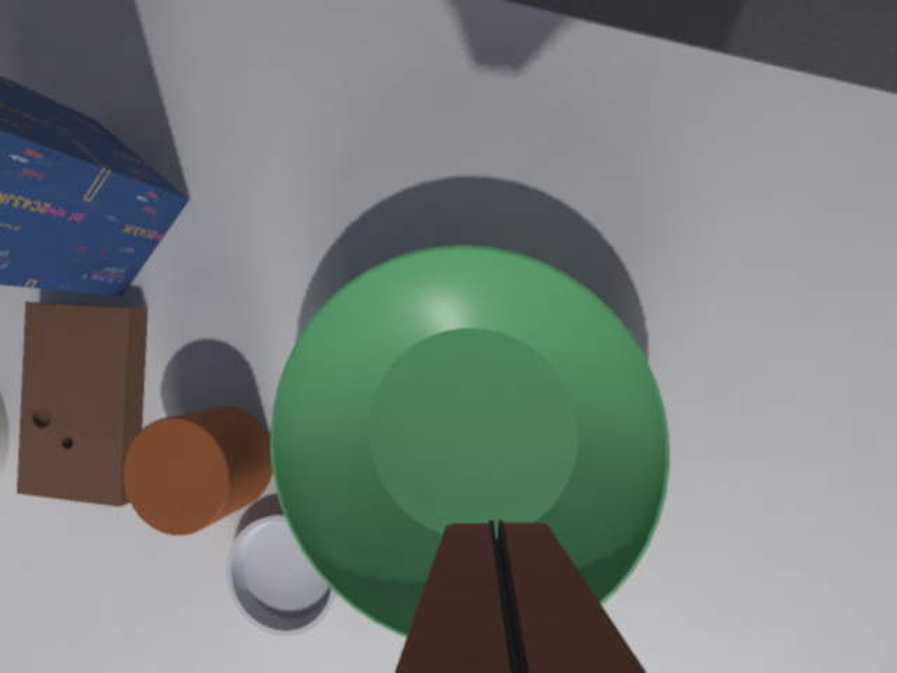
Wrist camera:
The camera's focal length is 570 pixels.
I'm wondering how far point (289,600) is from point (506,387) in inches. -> About 6 inches
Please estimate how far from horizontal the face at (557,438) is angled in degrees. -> About 0 deg
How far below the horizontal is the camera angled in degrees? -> About 79 deg
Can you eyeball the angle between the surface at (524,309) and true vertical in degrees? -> About 49 deg
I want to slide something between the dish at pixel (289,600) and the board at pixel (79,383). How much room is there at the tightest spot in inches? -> About 2 inches
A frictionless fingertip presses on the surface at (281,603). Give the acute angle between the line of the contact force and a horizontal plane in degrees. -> About 90 deg
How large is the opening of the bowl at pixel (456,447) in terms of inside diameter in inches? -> About 6 inches
